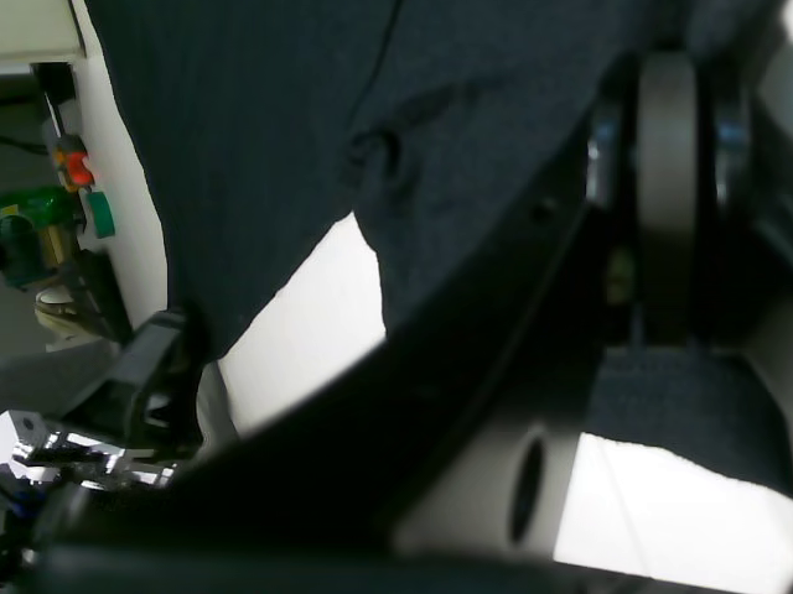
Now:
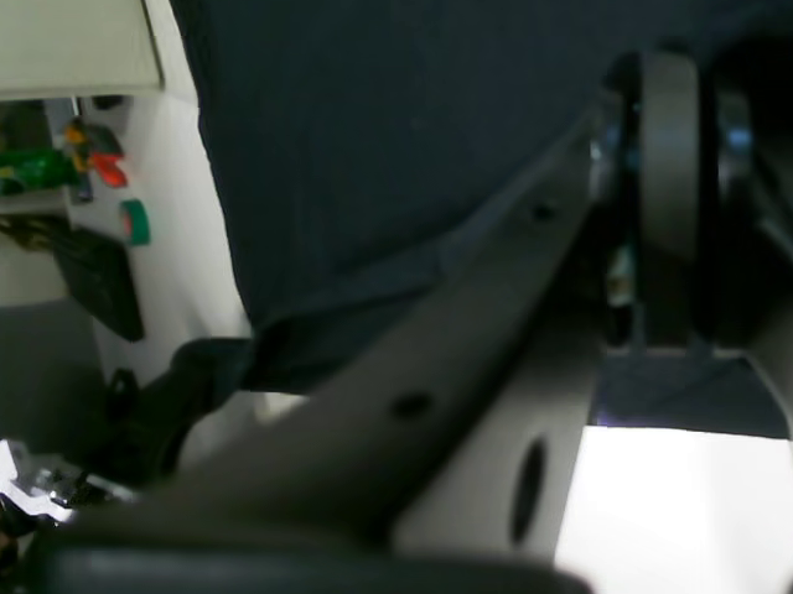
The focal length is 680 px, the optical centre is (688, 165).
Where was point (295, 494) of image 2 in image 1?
on the gripper
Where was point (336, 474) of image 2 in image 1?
on the gripper
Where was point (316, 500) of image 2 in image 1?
on the gripper
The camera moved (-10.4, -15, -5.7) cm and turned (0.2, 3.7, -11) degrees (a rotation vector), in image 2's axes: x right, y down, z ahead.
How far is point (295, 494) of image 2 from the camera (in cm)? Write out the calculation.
Match in image 1: it moves with the camera, so can't triangulate
Depth by eye ≈ 4.8 cm
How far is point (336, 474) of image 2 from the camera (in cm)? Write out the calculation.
Match in image 1: it moves with the camera, so can't triangulate
Depth by eye ≈ 5.0 cm
